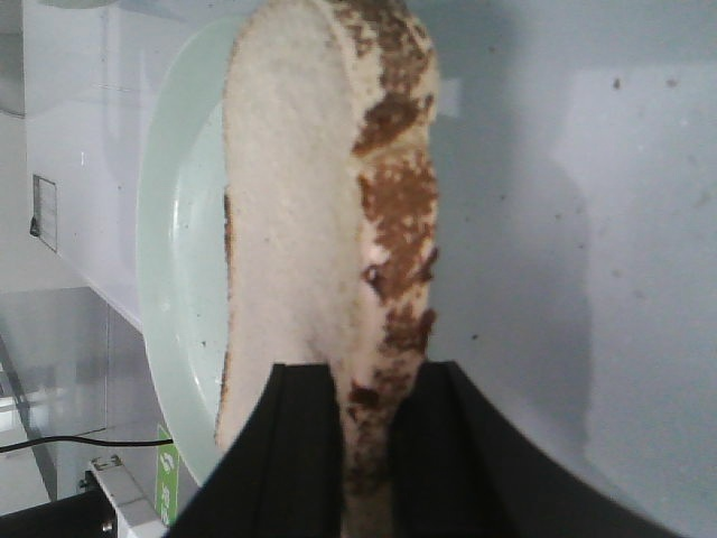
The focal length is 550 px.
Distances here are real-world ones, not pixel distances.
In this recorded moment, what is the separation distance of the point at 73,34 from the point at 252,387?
16.11 inches

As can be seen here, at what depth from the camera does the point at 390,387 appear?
10.0 centimetres

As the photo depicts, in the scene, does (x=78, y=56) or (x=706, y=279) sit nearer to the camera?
(x=706, y=279)

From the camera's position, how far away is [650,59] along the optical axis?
0.109 metres

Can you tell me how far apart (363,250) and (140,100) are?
0.937 feet

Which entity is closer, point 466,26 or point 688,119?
point 688,119

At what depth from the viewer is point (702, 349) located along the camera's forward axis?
104mm

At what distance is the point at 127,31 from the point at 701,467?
36.4 cm

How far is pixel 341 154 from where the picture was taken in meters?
0.103

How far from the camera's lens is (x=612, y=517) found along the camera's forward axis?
2.98 inches

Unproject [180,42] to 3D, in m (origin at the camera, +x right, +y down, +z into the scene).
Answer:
(-0.088, -0.108, 0.282)

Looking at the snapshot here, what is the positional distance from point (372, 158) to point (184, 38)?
8.79 inches

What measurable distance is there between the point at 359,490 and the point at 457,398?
25 millimetres

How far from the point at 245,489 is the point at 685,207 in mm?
94

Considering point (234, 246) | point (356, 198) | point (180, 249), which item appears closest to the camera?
point (356, 198)

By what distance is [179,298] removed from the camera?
0.282m

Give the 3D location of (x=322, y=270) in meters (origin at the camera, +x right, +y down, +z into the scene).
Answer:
(-0.007, 0.003, 0.122)

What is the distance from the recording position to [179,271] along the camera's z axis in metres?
0.282

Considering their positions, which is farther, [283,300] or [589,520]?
[283,300]

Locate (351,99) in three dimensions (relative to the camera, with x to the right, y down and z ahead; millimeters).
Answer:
(-1, -27, 95)

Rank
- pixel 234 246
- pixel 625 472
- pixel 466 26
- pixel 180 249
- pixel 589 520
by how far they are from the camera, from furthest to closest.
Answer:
1. pixel 180 249
2. pixel 234 246
3. pixel 466 26
4. pixel 625 472
5. pixel 589 520

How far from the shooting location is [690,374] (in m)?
0.106

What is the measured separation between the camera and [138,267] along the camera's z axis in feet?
0.923
